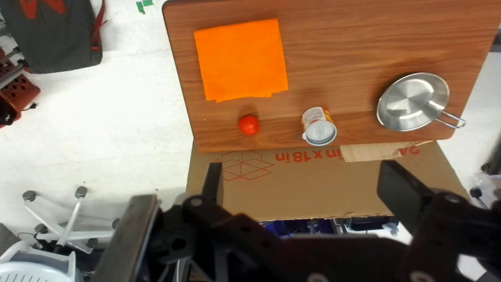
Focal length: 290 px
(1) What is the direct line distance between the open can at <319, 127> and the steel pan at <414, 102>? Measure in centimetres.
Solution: Around 19.7 cm.
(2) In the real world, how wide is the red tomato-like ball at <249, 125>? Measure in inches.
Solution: It measures about 1.8 in.
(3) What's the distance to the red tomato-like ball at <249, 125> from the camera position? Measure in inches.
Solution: Roughly 24.0 in from the viewpoint.
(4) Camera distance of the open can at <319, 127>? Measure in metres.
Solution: About 0.563 m.
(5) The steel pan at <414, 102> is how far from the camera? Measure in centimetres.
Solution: About 57.0 cm.
